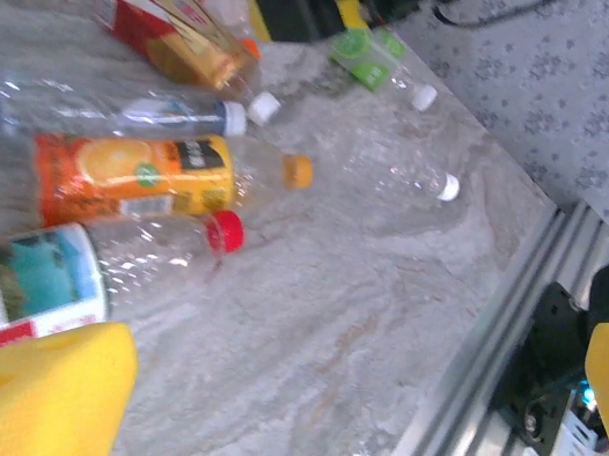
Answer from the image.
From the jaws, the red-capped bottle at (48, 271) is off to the left as seen in the photo.
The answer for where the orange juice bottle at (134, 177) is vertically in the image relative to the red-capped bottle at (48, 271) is up.
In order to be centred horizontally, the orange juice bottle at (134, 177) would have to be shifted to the right.
